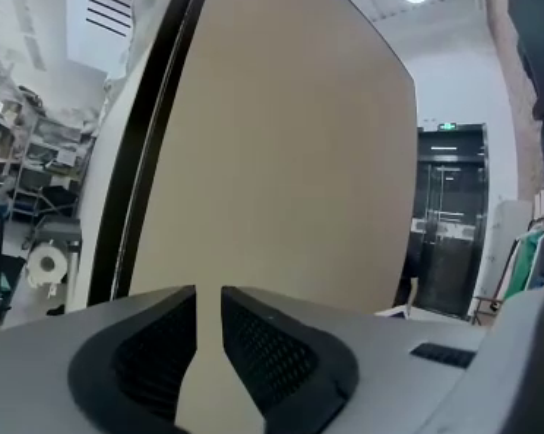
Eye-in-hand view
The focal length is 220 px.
**Question:** In this picture, how far from the camera is point (9,122), in m?
**Answer:** 1.3

**Question:** Camera-to-point (92,92) range, in m?
**Answer:** 2.1

**Question:** I want to know how far point (16,154) is from the camera. Use m.
**Answer:** 1.6

**Question:** depth from camera for point (146,215)
Use m.
**Answer:** 0.2

